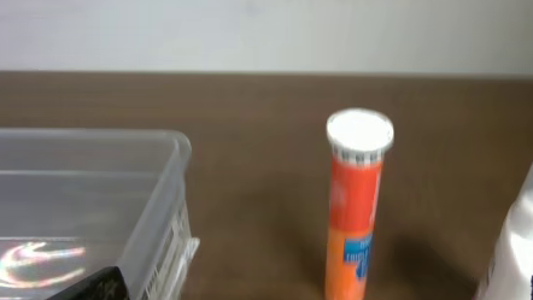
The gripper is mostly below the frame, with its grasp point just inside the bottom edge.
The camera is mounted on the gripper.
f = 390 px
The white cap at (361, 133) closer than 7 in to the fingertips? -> yes
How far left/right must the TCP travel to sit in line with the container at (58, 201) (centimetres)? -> left by 19.2 cm
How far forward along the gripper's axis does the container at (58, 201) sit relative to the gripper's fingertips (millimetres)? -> 173 mm
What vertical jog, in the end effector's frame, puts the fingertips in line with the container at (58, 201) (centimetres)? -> down by 8.8 cm
